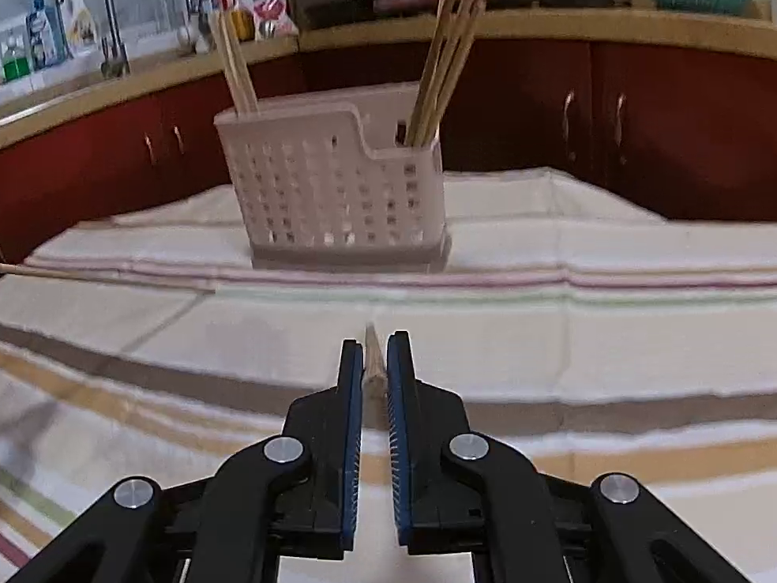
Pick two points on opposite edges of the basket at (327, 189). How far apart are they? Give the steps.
Physical size: about 15.4 cm
Edge pixels: (322, 92), (340, 268)
Apparent size = sqrt((340 - 322)^2 + (268 - 92)^2) = 177 px
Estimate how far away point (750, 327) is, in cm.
25.4
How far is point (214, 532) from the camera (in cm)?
5.7
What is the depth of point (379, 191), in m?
0.37
